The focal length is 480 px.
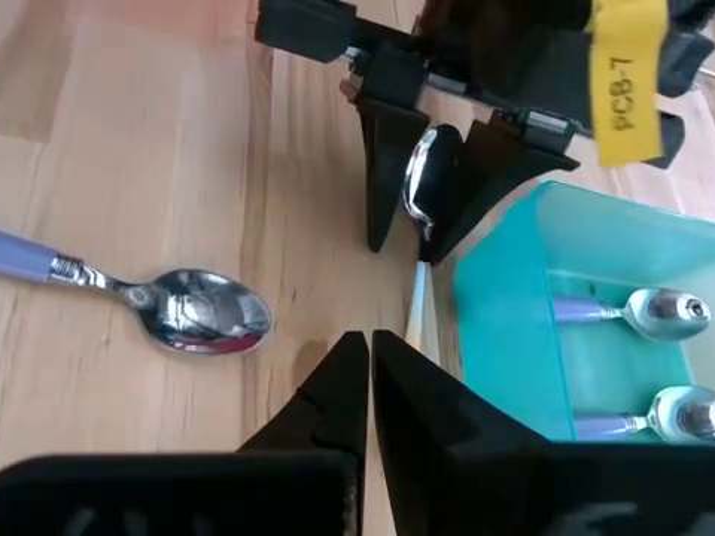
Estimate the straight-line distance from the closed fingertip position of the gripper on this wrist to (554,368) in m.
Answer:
0.096

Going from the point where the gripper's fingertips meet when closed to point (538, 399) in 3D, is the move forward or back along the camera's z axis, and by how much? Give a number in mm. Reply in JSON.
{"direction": "forward", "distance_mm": 73}

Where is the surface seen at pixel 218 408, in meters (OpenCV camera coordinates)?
(-0.054, 0.054, 0.183)

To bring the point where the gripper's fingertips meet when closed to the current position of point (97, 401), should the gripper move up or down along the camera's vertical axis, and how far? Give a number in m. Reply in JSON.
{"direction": "down", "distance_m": 0.029}

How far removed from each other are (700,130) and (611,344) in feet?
0.853

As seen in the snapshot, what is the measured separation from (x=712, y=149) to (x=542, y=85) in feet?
1.189

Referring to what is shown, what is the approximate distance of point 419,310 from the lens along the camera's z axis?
0.239 m

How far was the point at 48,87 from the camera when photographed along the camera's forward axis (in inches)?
7.82

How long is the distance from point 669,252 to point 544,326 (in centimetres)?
13.7

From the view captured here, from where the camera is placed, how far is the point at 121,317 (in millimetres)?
180

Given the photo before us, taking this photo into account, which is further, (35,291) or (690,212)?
(690,212)

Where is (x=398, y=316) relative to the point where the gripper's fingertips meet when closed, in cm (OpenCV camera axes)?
(1.6, 0.4, 12.4)

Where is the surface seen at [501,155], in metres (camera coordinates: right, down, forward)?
(0.062, -0.049, 0.216)

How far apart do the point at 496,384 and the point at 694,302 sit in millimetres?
168

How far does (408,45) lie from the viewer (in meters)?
0.196

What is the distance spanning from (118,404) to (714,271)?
0.321m

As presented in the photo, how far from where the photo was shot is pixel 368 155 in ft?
0.695

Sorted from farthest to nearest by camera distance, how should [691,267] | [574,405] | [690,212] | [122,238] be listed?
1. [690,212]
2. [691,267]
3. [574,405]
4. [122,238]

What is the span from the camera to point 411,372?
3.19 inches

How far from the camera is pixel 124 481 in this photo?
0.109ft

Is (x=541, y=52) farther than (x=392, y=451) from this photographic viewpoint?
Yes

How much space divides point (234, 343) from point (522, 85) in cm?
13.9

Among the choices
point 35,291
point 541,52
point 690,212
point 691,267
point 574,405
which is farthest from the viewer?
point 690,212

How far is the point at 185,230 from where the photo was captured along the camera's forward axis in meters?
0.203

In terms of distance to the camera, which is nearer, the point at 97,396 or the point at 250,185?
the point at 97,396

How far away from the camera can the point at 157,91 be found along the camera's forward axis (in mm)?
220

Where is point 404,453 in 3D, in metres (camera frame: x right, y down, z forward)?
(0.007, 0.029, 0.075)
